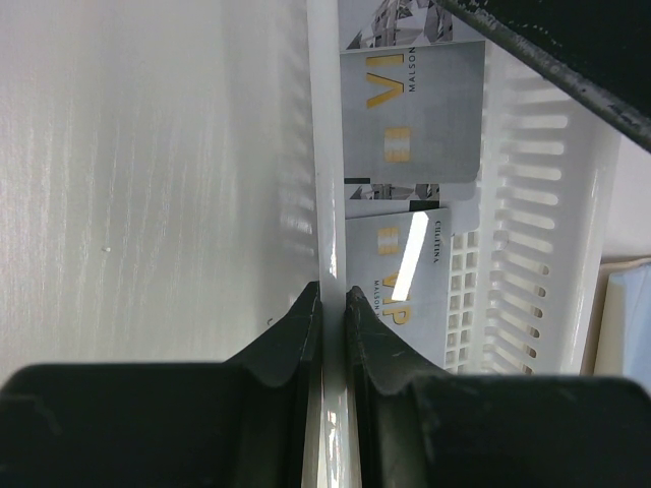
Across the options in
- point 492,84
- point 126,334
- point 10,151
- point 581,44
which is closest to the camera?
point 581,44

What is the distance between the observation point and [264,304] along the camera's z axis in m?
0.15

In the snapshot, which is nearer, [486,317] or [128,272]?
[128,272]

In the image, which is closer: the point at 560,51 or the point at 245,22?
the point at 560,51

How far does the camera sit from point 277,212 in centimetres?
14.7

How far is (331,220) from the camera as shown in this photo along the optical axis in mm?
124

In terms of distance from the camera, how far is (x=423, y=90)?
136 millimetres

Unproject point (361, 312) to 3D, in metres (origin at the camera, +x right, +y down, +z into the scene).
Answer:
(0.009, 0.019, 0.113)

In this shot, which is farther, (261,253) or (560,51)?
(261,253)

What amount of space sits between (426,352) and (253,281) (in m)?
0.09

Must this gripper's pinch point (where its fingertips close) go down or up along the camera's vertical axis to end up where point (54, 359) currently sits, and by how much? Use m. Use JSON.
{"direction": "down", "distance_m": 0.019}

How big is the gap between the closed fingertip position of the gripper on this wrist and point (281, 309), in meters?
0.02

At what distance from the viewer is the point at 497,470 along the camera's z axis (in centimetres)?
2.9

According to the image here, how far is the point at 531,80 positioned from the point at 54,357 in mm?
207

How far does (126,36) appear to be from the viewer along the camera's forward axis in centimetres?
11.6

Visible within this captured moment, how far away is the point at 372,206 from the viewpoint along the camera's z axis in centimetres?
14.6

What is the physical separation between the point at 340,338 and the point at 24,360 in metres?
0.10

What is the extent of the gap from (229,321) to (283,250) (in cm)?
3.4

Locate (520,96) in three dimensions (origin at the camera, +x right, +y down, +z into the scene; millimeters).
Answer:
(78, -62, 163)

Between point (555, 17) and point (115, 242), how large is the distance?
0.442ft

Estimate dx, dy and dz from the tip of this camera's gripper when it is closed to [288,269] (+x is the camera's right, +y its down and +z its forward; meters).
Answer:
(-0.017, -0.009, 0.005)

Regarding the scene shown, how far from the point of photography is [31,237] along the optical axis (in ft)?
0.39

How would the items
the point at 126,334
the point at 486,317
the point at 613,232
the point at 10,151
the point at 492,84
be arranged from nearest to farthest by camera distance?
the point at 10,151
the point at 126,334
the point at 492,84
the point at 486,317
the point at 613,232

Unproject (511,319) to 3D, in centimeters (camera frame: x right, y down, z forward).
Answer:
(8.6, 3.6, 18.8)

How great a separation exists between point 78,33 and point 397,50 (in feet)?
0.31

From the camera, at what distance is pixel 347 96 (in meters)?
0.13

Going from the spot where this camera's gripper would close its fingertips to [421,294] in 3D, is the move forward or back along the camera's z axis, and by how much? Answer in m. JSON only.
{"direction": "forward", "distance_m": 0.019}
